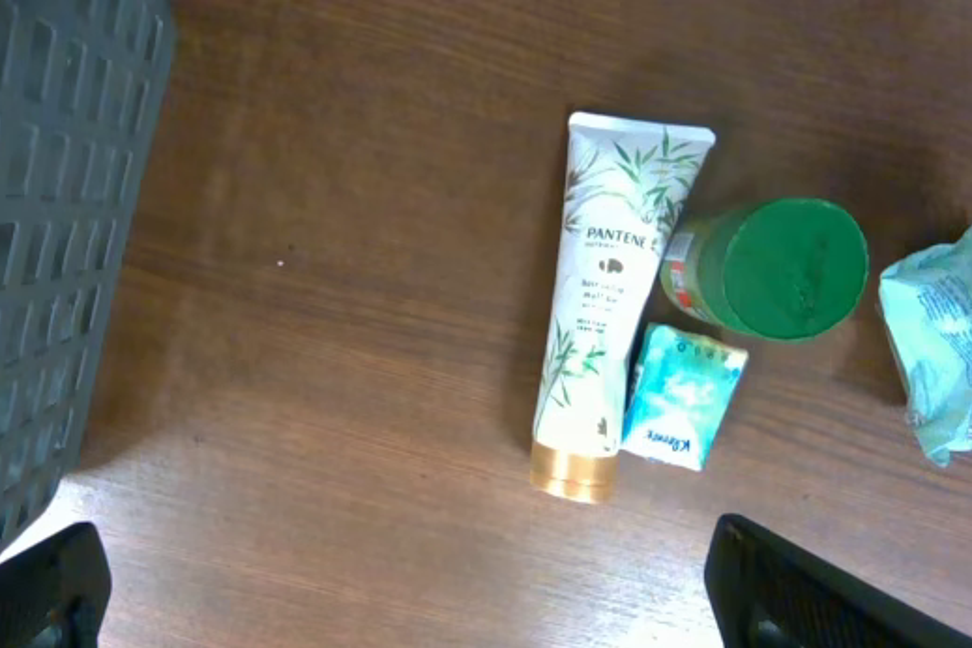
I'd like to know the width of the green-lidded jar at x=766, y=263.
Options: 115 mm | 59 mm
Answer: 59 mm
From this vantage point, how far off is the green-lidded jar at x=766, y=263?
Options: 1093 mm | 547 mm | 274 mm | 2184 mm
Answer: 274 mm
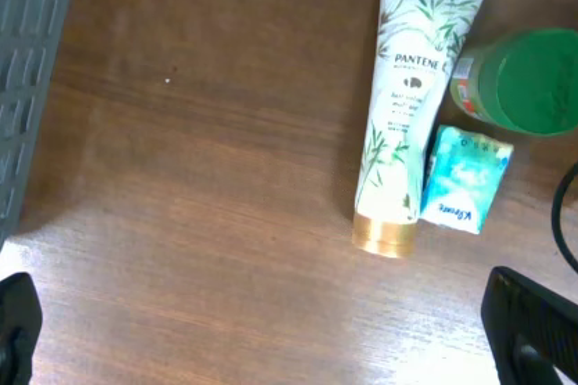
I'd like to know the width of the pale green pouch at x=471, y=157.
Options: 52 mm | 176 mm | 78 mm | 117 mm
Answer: 52 mm
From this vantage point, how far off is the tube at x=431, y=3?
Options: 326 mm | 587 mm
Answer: 326 mm
